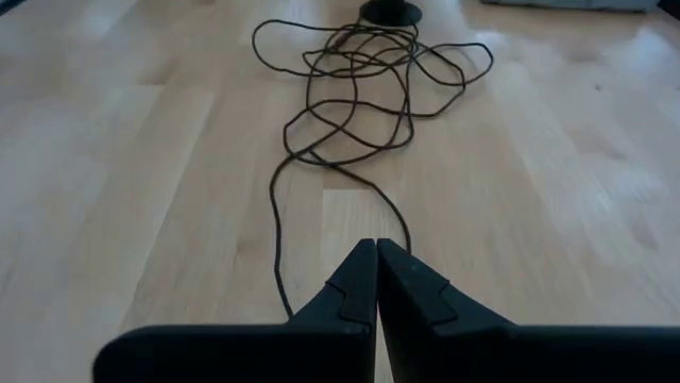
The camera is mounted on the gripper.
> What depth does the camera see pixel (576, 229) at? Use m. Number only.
0.193
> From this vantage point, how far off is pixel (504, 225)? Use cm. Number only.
19.3
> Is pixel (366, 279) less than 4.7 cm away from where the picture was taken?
no
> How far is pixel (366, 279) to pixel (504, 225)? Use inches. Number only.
5.7
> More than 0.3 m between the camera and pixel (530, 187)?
no
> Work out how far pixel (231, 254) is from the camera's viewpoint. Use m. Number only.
0.175
